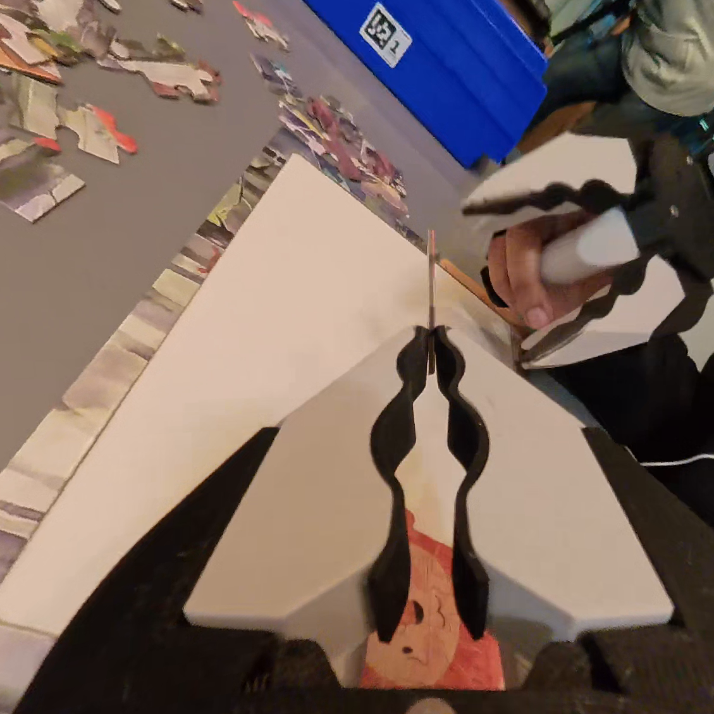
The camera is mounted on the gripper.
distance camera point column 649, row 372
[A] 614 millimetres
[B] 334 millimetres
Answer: B
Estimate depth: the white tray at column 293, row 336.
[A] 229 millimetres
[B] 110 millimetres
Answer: A
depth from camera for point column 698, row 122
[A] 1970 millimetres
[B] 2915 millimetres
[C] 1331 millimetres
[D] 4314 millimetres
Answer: D
